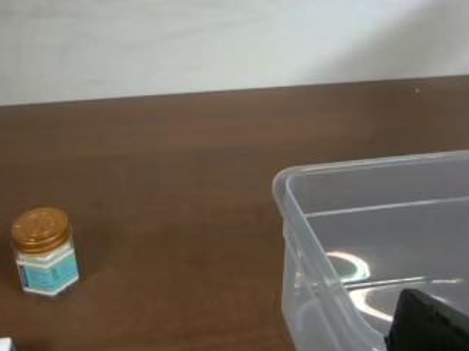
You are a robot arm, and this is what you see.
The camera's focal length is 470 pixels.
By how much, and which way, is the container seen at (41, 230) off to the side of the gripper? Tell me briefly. About 8.3 cm left, I think.
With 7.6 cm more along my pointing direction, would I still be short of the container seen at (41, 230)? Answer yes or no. yes
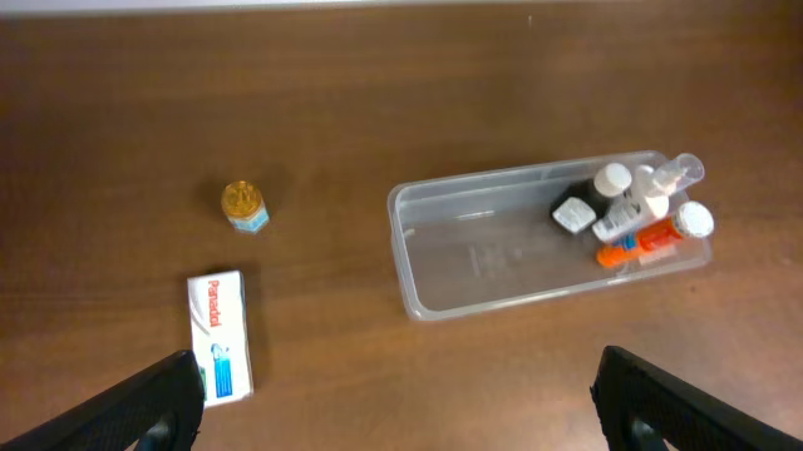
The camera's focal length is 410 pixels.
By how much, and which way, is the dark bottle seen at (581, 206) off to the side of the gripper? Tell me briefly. About 19.9 cm right, I think.
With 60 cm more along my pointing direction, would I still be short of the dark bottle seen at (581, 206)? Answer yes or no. no
